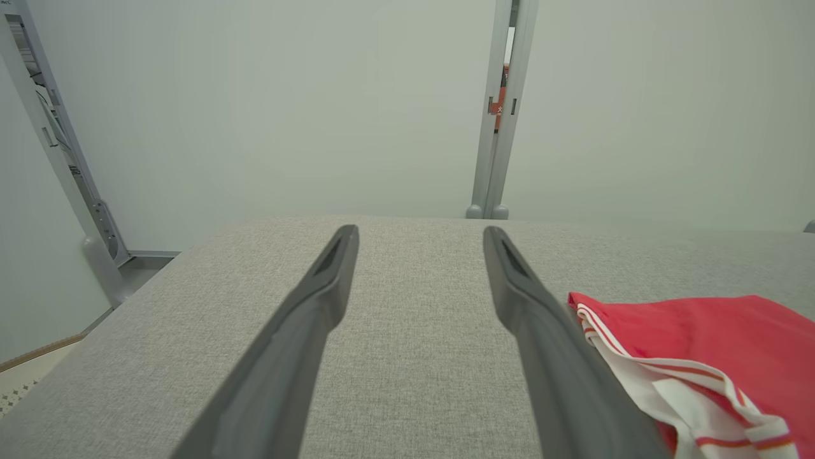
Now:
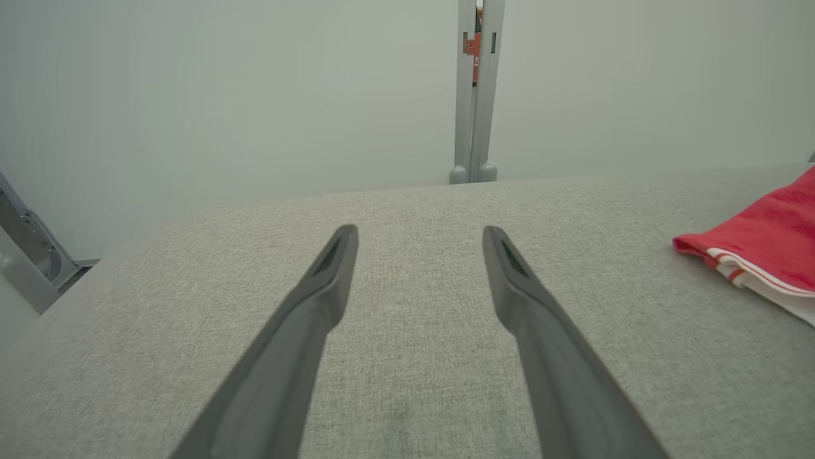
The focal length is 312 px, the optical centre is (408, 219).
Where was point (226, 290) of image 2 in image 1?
[302, 274]
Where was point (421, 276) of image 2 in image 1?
[442, 279]
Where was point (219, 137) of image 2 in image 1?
[276, 159]
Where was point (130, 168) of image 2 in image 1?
[197, 176]
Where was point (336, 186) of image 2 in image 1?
[367, 211]
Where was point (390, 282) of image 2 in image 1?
[420, 280]
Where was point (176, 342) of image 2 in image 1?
[270, 303]
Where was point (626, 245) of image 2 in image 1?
[597, 275]
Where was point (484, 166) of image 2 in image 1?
[497, 207]
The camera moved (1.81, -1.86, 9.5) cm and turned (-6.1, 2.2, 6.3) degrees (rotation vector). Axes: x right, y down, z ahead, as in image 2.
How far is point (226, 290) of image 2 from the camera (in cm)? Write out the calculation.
In image 1: (302, 274)
Lens distortion: small
Corrected for the turn = (302, 274) rotated by (6.1, -2.2, -6.3) degrees = (295, 253)
Disparity in x = 295 - 226 = 69 px
Pixels from centre = 295 - 408 = -113 px
Depth = (focal length · move right - pixels from centre · move ahead) / disparity = (312 · 1.81 - (-113) · 9.5) / 69 = (564.72 - (-1073.5)) / 69 = 1638.22 / 69 = 23.7 cm
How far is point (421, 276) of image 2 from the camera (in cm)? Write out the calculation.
In image 1: (442, 279)
Lens distortion: small
Corrected for the turn = (442, 279) rotated by (6.1, -2.2, -6.3) degrees = (434, 242)
Disparity in y = 242 - 276 = -34 px
Pixels from centre = 242 - 219 = 23 px
Depth = (focal length · move down - pixels from centre · move ahead) / disparity = (312 · (-1.86) - 23 · 9.5) / (-34) = (-580.32 - 218.5) / (-34) = -798.82 / (-34) = 23.5 cm
